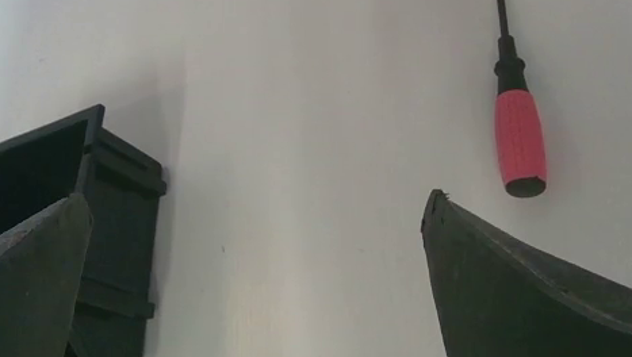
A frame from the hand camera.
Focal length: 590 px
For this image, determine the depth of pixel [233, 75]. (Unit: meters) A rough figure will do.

Approximately 0.42 meters

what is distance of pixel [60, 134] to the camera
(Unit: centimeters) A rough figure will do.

Approximately 39 centimeters

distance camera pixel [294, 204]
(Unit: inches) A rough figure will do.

Approximately 14 inches

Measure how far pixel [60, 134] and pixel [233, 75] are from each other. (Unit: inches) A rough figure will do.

Approximately 5 inches

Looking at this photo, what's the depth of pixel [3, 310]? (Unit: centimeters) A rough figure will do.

Approximately 10 centimeters

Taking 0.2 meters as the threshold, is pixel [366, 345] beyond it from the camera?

Yes

